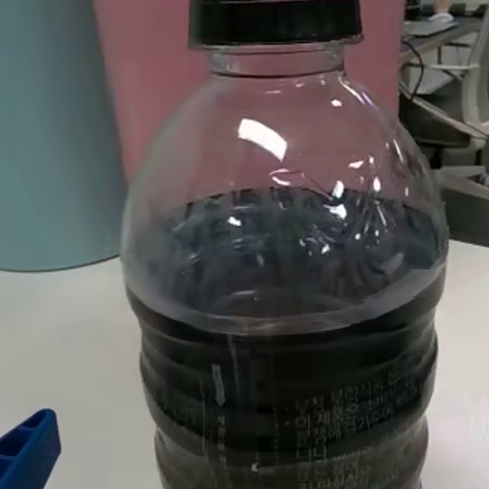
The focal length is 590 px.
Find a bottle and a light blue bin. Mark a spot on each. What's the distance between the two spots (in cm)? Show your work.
Bottle: pixel (284, 271), depth: about 9.6 cm
Light blue bin: pixel (17, 115), depth: about 32.8 cm
Offset across the image: about 16.6 cm
Depth offset = 32.8 - 9.6 = 23.2 cm
Straight-line distance = sqrt(offset across the image^2 + depth offset^2) = sqrt(16.6^2 + 23.2^2) = 28.5 cm
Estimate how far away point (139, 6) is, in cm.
24.1
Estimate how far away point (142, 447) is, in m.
0.236
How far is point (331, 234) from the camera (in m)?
0.097
